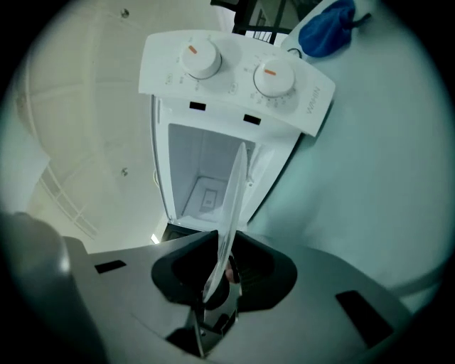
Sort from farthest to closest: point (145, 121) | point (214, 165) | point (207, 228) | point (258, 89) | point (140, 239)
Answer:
point (145, 121) > point (140, 239) > point (214, 165) > point (207, 228) > point (258, 89)

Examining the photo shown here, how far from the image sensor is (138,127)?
2251 millimetres

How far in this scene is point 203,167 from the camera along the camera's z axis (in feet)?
1.615

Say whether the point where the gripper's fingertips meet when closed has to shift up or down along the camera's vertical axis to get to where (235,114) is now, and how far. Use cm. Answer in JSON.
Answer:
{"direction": "up", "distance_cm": 14.3}

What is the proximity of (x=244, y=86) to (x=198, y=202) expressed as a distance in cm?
39.0

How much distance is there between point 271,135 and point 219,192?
37.8 cm

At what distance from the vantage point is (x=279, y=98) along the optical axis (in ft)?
0.324

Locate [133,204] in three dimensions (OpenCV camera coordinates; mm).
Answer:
(-2483, 660, 2262)

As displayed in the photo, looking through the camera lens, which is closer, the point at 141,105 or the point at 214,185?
the point at 214,185

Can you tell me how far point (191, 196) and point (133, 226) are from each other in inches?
114.52

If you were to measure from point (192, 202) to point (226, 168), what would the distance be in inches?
8.62

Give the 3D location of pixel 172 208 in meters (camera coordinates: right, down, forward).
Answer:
(-0.150, 0.081, 0.273)

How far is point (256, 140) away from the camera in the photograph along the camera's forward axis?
156 mm

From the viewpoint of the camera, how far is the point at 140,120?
220.8cm

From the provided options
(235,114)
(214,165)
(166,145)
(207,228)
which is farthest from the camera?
(214,165)

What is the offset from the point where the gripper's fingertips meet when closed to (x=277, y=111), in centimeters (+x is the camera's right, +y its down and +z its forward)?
(6.6, -13.4, 0.2)

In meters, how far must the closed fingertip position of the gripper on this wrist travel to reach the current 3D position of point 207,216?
0.287

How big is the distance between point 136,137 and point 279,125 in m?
3.500

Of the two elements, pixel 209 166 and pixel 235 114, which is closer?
pixel 235 114

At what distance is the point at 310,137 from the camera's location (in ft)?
0.441

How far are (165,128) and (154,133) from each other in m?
0.025

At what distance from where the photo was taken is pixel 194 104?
129 mm

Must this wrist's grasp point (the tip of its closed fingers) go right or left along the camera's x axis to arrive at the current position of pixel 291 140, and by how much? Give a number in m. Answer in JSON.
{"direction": "right", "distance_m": 0.107}

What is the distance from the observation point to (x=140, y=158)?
262.9 centimetres

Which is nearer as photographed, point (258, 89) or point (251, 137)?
point (258, 89)

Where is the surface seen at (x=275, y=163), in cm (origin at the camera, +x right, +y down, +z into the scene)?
(8.3, -2.8, 17.6)

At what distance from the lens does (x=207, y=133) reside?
0.398m
